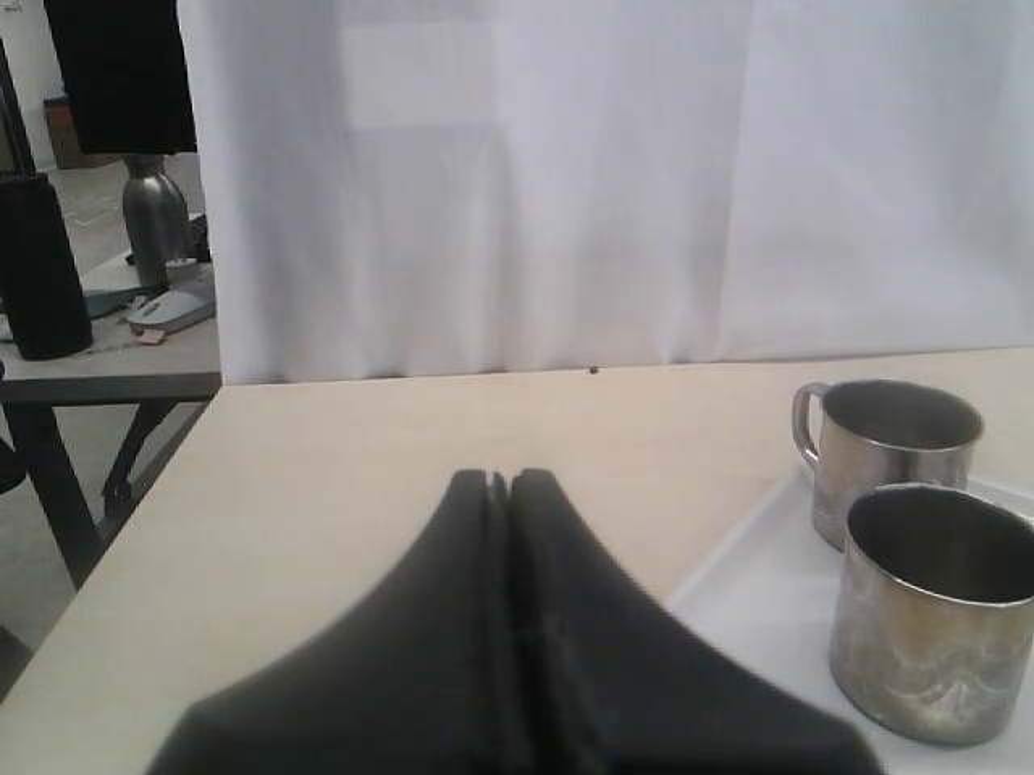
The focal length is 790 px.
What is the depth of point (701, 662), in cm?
6.9
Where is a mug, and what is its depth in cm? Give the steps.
Location: (936, 606)
Opposite edges: (919, 741), (951, 488)
Span in the image = √((951 - 919)² + (741 - 488)²) = 255 px
Physical span ≈ 10.8 cm
Distance from the camera = focal length × physical span / span in the image = 790 × 10.8 / 255 = 33.5 cm
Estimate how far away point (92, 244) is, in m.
3.52
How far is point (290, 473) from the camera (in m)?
0.55
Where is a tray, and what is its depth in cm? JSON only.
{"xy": [752, 606], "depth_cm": 41.7}
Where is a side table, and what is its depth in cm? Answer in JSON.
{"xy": [97, 346], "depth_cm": 80.0}
